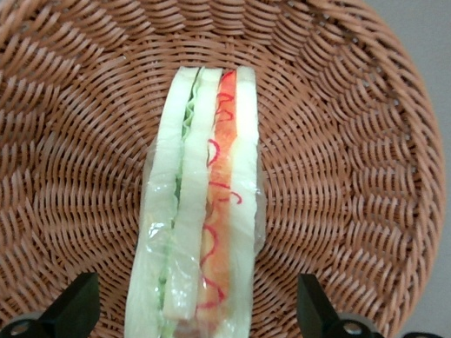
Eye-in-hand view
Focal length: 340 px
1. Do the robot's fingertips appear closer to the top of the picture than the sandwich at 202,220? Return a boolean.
False.
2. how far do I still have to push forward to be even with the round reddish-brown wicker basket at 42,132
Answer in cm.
7.3 cm along the approach axis.
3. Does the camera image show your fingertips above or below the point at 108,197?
In the camera image, the fingertips are below the point at 108,197.
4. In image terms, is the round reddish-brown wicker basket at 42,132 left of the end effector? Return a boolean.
True
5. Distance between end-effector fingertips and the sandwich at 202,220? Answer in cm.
That's about 4.0 cm.
